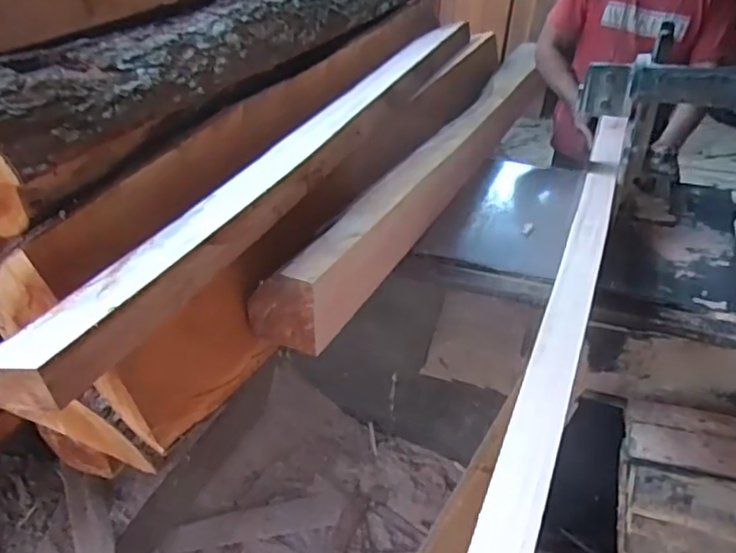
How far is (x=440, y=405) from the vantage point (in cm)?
173.0

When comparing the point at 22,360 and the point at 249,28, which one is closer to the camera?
the point at 22,360

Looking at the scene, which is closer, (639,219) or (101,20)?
(101,20)

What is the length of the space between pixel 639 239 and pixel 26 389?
1.389m

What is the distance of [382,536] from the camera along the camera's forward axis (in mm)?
1661

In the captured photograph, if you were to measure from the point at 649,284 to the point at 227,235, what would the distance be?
92.4 cm

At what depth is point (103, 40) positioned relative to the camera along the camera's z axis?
47.55 inches

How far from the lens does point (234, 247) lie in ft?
3.321

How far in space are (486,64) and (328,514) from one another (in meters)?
1.660

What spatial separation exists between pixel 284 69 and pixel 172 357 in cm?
93.3

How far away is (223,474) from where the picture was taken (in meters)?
1.671

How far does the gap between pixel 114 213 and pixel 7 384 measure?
1.442 ft

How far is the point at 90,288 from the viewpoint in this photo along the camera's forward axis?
87.1 centimetres

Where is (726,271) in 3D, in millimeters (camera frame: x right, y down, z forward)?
(777, -7, 1435)

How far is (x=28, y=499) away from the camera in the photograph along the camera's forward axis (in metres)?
1.297

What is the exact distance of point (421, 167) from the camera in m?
1.484

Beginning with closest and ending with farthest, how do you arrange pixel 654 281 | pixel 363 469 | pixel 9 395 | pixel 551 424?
pixel 9 395 → pixel 551 424 → pixel 654 281 → pixel 363 469

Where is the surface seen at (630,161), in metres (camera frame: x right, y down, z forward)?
(0.622, -0.272, 1.560)

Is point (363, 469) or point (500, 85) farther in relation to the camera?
point (500, 85)

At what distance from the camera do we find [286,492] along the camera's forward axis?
167.4 cm

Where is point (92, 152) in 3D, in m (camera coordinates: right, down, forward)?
(-0.482, -0.217, 1.057)

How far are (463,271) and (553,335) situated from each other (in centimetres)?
45.7

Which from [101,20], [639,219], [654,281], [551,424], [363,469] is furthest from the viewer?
[363,469]
